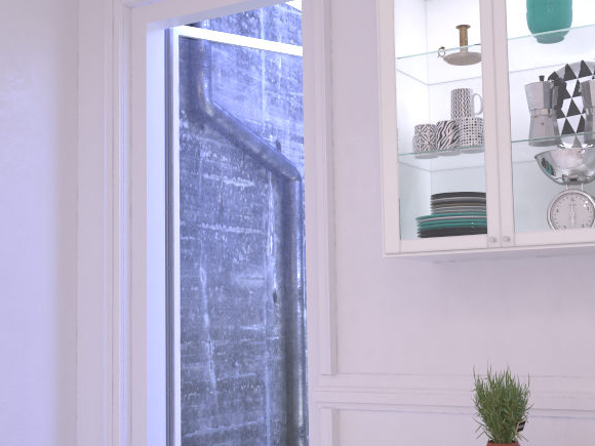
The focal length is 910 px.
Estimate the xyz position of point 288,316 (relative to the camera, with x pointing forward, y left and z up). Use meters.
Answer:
(4.57, 0.04, -0.47)

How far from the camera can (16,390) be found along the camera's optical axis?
391cm

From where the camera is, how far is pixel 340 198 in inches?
138

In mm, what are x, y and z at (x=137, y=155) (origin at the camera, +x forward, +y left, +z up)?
(4162, 717, 305)

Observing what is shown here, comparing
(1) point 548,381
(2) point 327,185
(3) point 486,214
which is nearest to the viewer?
(3) point 486,214

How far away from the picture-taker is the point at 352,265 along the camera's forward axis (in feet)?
11.4

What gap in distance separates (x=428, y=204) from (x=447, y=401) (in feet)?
2.51

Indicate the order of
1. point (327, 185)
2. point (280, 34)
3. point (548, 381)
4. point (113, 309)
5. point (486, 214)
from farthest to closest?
point (280, 34)
point (113, 309)
point (327, 185)
point (548, 381)
point (486, 214)

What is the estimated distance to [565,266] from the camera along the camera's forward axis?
3018mm

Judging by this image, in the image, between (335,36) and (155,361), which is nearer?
(335,36)

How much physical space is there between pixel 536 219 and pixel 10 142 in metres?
2.35

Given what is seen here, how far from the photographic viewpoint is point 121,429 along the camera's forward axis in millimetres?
4018

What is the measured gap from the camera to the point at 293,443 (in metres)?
4.51

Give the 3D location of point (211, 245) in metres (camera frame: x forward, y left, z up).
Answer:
(4.37, 0.41, -0.11)

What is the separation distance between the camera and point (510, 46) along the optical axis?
277 centimetres

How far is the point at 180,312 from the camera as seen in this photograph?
4.23 metres

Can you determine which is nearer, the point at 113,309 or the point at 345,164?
the point at 345,164

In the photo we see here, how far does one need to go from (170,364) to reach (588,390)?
1.98 m

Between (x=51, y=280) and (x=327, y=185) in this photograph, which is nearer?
(x=327, y=185)

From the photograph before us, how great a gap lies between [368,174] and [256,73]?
1.36 meters

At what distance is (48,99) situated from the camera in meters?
4.17

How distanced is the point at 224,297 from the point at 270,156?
0.76 meters

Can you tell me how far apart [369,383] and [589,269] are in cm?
92
